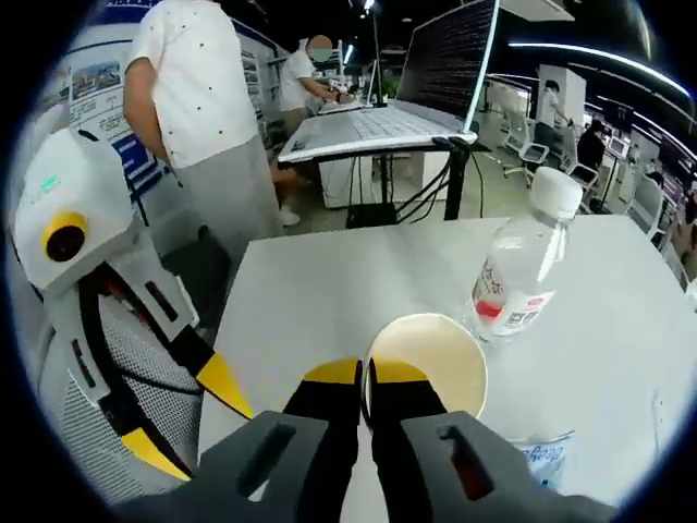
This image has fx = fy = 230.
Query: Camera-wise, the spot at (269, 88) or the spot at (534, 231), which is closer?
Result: spot at (534, 231)
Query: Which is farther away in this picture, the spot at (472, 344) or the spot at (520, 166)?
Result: spot at (520, 166)
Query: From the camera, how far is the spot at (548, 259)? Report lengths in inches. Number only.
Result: 4.0
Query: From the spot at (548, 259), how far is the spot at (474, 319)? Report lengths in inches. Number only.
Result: 3.2
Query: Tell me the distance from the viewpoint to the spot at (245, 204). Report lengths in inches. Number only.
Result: 23.2
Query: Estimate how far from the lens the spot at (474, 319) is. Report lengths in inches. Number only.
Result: 6.4
